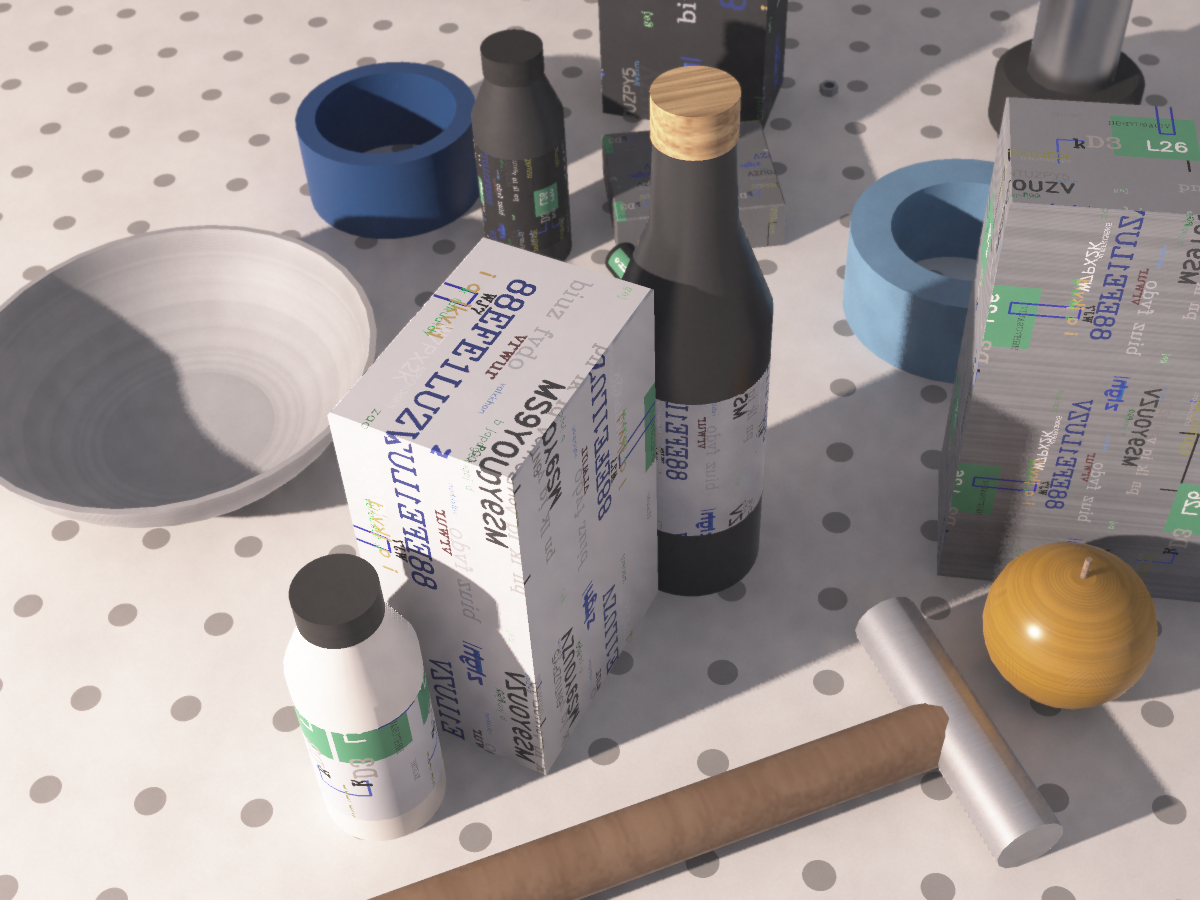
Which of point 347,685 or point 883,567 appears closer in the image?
point 347,685

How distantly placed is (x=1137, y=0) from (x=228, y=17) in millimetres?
577

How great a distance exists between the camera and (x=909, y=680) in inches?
23.33

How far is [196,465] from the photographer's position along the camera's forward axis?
0.711 m

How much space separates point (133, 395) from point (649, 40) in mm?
342

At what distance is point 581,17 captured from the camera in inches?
38.32

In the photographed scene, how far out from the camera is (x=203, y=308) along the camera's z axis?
0.764 m

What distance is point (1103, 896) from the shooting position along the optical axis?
21.77 inches

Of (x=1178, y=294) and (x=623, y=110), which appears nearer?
(x=1178, y=294)

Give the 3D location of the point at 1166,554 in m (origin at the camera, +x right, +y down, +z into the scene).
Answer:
(0.229, 0.042, 0.622)

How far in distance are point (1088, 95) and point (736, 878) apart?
0.492 metres

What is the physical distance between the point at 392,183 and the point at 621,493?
0.301 meters

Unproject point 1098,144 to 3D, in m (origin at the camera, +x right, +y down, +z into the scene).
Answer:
(0.173, -0.106, 0.532)

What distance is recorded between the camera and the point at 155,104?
923 millimetres

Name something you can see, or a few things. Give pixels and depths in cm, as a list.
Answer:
- bottle (521, 148): 74.5 cm

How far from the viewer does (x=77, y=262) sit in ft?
2.437

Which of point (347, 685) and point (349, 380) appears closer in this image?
point (347, 685)

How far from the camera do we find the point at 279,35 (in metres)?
0.972
